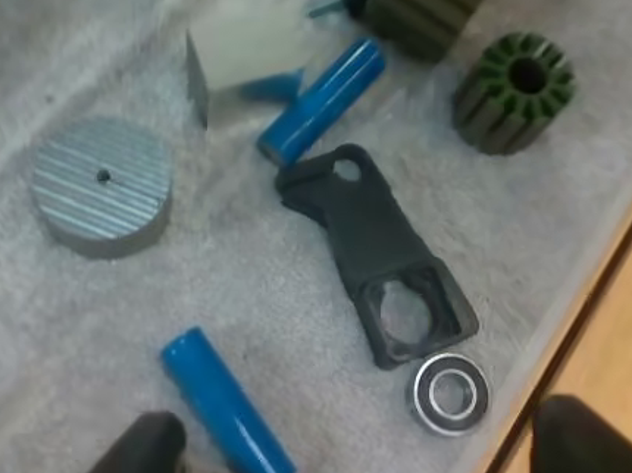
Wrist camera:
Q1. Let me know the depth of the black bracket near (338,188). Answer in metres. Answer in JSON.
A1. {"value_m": 0.362}

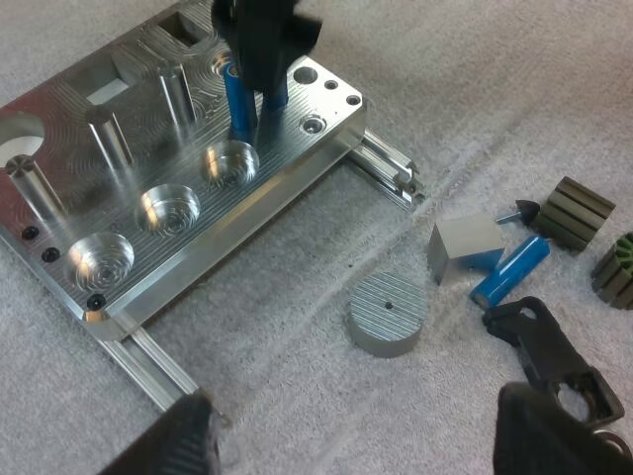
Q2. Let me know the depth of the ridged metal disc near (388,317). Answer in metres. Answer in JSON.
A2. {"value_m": 0.381}

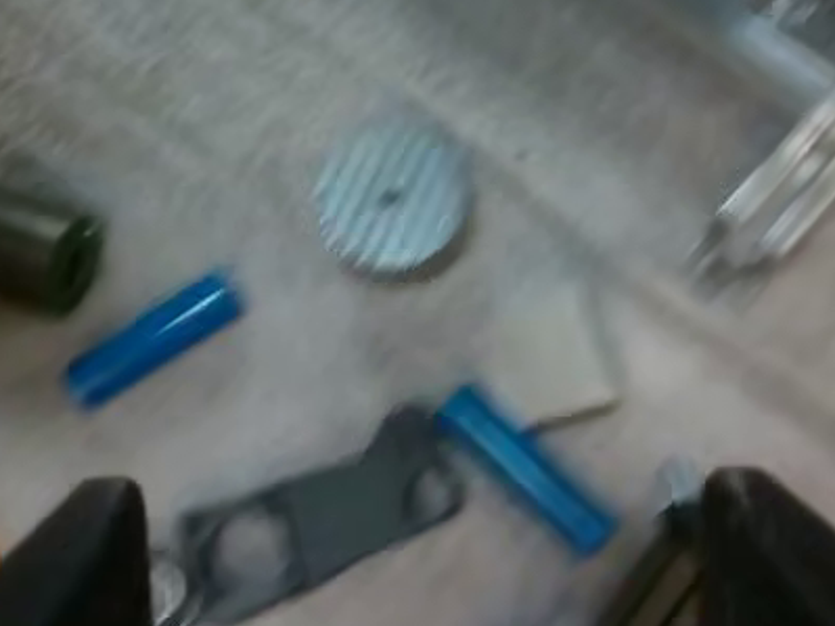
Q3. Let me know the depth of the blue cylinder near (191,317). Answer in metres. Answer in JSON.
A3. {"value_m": 0.436}

